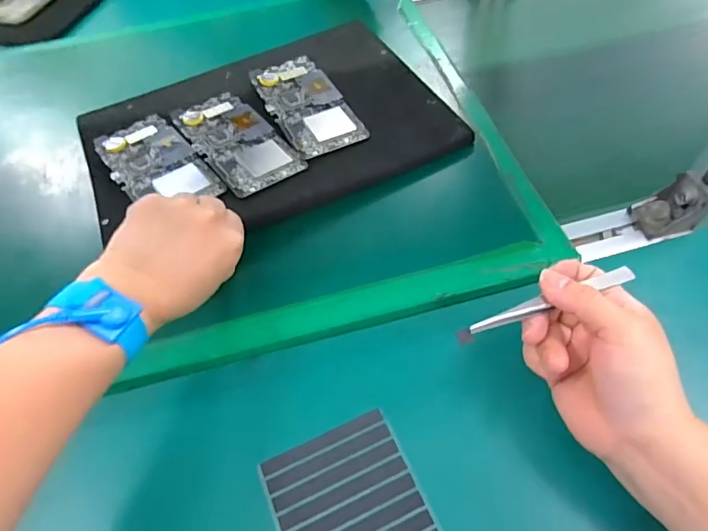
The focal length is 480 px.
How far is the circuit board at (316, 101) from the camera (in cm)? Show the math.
Edges: (250, 71), (368, 137)
Actual size ≈ 14.1 cm
Size in pixels = √((368 − 250)² + (137 − 71)²) = 135 px
Distance from the camera = focal length × actual size ÷ size in pixels = 480 × 14.1 ÷ 135 = 50.1 cm
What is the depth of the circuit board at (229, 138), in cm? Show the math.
Edges: (170, 114), (306, 167)
Actual size ≈ 14.4 cm
Size in pixels = √((306 − 170)² + (167 − 114)²) = 146 px
Distance from the camera = focal length × actual size ÷ size in pixels = 480 × 14.4 ÷ 146 = 47.3 cm
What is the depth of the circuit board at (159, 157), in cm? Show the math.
Edges: (93, 142), (226, 189)
Actual size ≈ 13.2 cm
Size in pixels = √((226 − 93)² + (189 − 142)²) = 141 px
Distance from the camera = focal length × actual size ÷ size in pixels = 480 × 13.2 ÷ 141 = 44.9 cm
